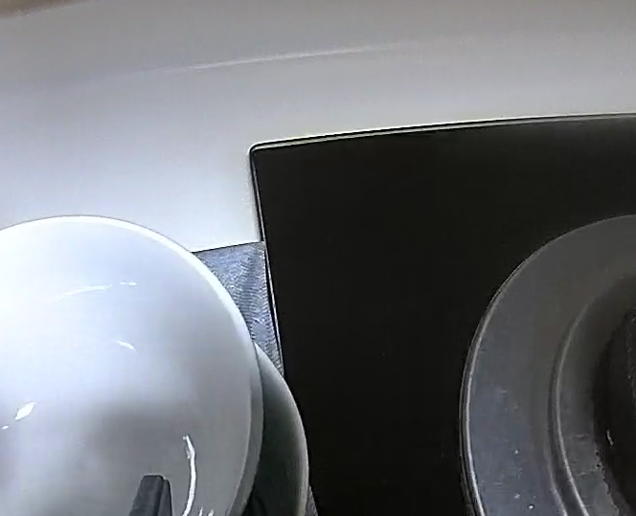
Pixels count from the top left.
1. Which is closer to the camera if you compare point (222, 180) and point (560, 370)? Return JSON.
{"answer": "point (560, 370)"}
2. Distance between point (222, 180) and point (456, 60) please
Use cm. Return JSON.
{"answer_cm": 14.7}
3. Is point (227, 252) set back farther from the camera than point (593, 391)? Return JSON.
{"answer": true}
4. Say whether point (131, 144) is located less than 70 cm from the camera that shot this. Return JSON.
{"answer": true}
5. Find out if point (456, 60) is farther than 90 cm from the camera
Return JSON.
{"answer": false}
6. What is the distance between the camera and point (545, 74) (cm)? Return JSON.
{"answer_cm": 36.4}
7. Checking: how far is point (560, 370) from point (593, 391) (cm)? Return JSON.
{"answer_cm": 1.4}
